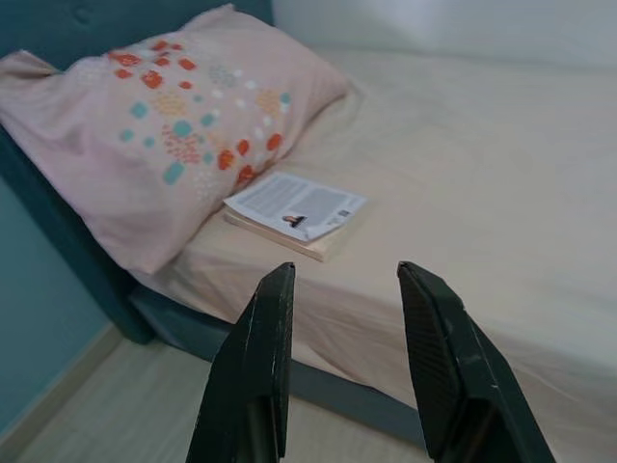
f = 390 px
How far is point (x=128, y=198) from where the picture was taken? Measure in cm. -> 59.1 centimeters
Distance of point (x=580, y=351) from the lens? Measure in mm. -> 425 millimeters
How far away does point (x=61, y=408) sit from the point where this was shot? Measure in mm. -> 866 millimeters
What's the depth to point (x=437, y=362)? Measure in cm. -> 7.9 centimeters
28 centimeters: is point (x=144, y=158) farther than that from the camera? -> yes
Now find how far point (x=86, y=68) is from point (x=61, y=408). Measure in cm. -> 72.9 centimeters
